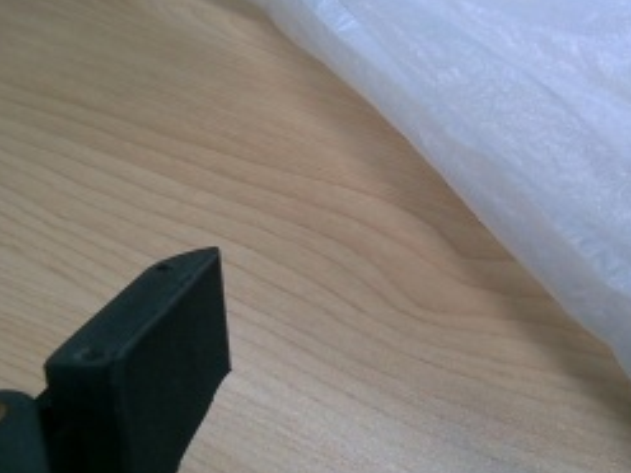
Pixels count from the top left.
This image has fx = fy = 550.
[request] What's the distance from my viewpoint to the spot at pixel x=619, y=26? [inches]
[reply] 10.5 in
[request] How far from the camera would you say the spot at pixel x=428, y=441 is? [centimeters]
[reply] 13.4 cm
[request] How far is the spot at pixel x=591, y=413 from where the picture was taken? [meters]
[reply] 0.132 m
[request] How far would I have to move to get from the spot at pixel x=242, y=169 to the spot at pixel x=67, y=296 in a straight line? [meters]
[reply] 0.077 m
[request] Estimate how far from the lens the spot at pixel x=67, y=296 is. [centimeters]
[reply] 18.7 cm
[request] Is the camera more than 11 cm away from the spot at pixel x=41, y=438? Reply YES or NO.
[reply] NO
